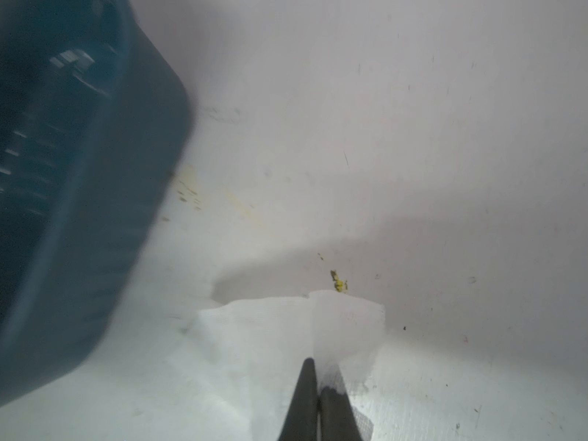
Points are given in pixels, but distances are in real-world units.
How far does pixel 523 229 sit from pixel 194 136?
0.727ft

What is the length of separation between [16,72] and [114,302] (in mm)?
176

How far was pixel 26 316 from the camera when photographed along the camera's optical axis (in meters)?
0.121

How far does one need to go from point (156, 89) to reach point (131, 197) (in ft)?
0.204

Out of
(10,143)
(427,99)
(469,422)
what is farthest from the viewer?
(10,143)

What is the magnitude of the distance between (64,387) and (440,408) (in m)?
0.251

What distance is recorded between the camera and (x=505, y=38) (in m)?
0.159

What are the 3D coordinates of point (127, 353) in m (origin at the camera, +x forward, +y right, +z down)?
(0.172, -0.116, 0.087)

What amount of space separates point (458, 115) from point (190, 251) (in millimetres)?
196

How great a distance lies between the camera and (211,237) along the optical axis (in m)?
0.173

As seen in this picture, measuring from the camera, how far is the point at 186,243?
0.175m

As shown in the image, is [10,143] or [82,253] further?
[10,143]

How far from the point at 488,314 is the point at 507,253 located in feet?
0.115

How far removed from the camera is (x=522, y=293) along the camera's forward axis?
0.136 metres

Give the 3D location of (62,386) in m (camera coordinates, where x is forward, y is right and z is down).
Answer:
(0.177, -0.166, 0.111)

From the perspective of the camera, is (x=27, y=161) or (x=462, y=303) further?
(x=27, y=161)

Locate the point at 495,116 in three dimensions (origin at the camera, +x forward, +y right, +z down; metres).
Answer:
(0.153, 0.126, -0.061)

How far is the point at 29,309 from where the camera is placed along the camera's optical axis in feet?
0.398

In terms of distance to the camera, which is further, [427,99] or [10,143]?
[10,143]

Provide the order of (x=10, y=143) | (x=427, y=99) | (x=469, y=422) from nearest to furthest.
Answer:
1. (x=469, y=422)
2. (x=427, y=99)
3. (x=10, y=143)

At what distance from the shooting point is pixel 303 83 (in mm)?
178

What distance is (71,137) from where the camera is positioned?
209 mm

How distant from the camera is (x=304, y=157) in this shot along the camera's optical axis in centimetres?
16.9
